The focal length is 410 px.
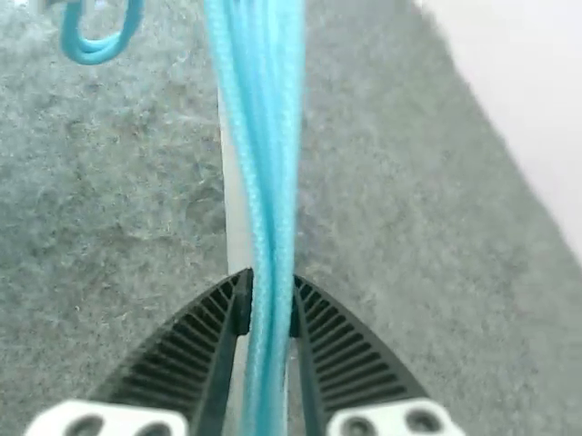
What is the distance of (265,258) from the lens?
0.419ft

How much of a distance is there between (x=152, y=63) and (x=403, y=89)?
24.4 centimetres

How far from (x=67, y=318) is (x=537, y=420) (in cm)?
41.0

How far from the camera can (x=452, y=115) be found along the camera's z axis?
0.444 metres

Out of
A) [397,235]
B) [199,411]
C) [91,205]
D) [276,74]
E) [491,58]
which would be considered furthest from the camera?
[491,58]

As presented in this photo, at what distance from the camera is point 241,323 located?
11.8 cm

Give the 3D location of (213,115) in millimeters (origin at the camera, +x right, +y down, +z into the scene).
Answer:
(-69, -81, 323)

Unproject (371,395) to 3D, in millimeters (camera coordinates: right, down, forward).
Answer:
(14, 36, 83)

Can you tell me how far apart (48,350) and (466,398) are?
0.324 m

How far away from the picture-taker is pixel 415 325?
35.4cm

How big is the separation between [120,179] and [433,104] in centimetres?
32.0

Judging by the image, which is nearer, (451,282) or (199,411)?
(199,411)

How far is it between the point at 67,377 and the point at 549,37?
0.475 meters

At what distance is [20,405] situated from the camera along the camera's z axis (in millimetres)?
229

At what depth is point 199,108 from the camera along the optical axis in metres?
0.320

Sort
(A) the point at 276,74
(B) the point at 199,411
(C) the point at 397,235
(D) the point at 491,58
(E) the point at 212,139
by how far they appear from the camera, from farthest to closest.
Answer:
(D) the point at 491,58 → (C) the point at 397,235 → (E) the point at 212,139 → (A) the point at 276,74 → (B) the point at 199,411

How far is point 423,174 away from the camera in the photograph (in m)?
0.404

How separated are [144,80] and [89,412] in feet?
0.930

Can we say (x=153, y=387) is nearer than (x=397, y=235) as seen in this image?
Yes

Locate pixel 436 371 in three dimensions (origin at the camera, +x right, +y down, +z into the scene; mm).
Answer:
(115, 131, 351)

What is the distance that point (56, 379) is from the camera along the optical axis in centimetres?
23.9

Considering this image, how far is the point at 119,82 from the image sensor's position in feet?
0.978

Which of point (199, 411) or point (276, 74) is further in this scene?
point (276, 74)
